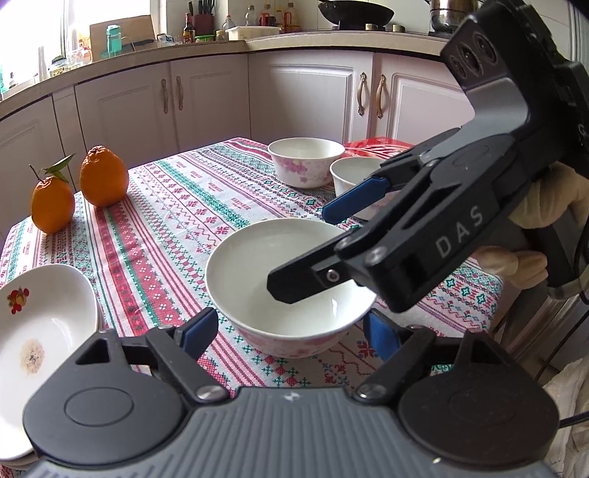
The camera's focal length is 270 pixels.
white bowl position in the image:
[253, 280]
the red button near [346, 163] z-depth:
Not in this picture
point [411, 196] camera range:
10.0 cm
the patterned tablecloth near [177, 221] behind point [197, 269] (depth):
6.7 cm
